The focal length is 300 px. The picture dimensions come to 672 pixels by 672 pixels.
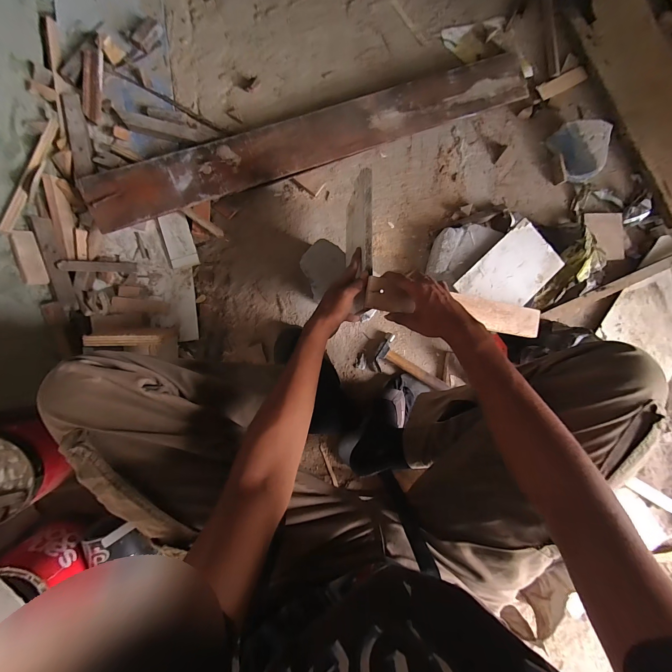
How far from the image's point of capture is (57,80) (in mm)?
640

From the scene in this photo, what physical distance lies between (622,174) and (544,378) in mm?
822

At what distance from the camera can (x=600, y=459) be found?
13.78 inches

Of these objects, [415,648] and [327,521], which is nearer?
[415,648]

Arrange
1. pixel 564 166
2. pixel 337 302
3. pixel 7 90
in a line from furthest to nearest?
pixel 564 166 → pixel 7 90 → pixel 337 302

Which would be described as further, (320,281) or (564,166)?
(564,166)

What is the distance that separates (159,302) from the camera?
2.190 feet

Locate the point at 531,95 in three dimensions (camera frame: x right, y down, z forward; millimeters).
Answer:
(516, -636, 798)

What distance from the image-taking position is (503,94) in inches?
29.77

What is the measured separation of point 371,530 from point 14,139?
94.8 cm

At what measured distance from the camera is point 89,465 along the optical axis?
33.0 cm

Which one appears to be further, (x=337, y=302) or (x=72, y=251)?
(x=72, y=251)

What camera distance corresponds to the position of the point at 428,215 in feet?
2.50

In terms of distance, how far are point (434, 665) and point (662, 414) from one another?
361 mm

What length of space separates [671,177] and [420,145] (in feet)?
2.29

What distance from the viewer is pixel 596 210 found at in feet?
2.65

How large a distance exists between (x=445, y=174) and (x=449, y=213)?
10.3 centimetres

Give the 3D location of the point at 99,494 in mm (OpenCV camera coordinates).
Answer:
(-268, 179, 341)

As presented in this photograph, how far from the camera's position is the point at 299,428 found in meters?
0.39

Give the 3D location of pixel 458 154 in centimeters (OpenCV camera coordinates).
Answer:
(31.4, -46.8, 77.6)

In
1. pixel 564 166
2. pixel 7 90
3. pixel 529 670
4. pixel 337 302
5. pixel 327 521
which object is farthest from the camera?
pixel 564 166

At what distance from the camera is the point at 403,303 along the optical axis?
0.51m

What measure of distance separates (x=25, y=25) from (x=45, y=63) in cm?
7.8
